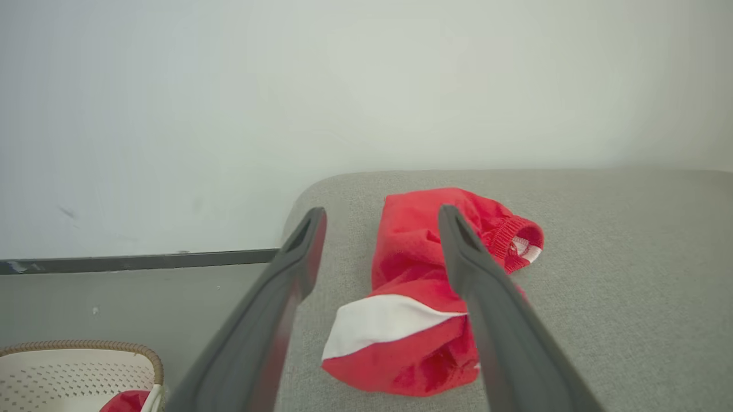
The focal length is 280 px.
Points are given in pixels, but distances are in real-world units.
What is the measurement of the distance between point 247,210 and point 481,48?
1.853 feet

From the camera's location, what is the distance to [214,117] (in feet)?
1.620

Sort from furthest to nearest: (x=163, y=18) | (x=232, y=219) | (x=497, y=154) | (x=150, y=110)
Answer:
(x=232, y=219)
(x=497, y=154)
(x=150, y=110)
(x=163, y=18)

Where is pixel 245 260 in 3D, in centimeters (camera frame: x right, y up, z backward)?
(-29.0, -13.6, -66.6)

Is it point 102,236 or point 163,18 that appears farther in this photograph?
point 102,236

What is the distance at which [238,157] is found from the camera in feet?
1.805

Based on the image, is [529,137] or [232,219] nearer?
[529,137]

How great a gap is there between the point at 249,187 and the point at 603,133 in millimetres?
727

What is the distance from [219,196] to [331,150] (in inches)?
10.93

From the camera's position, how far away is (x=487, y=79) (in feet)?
1.534

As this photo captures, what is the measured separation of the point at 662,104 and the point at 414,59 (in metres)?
0.484

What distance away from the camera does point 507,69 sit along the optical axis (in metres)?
0.456

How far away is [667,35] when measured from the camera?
419mm

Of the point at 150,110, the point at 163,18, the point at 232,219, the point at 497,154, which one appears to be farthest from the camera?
the point at 232,219

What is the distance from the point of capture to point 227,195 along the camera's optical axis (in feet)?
2.009

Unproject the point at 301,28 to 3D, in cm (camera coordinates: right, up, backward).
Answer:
(-9.7, 25.8, -40.9)

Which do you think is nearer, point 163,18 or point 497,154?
point 163,18

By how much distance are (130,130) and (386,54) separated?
18.96 inches

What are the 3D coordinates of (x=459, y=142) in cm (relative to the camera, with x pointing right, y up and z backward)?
(18.1, 11.8, -54.8)

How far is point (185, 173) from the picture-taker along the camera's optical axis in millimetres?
568

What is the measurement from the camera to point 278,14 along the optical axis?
397 millimetres

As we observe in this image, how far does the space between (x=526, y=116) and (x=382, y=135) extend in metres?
0.267

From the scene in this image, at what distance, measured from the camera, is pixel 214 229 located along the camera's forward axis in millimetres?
681
